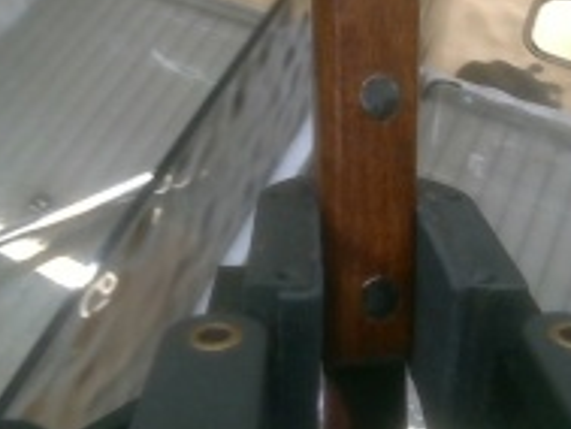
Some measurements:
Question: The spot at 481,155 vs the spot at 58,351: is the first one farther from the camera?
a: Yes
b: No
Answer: a

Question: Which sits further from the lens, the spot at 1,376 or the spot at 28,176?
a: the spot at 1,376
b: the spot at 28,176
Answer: b

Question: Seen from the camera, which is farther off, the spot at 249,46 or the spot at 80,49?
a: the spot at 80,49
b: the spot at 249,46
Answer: a

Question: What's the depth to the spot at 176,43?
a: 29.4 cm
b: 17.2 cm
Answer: a

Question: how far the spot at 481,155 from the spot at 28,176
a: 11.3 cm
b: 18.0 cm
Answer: b

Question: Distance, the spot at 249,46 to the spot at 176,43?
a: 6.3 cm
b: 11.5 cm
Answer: b

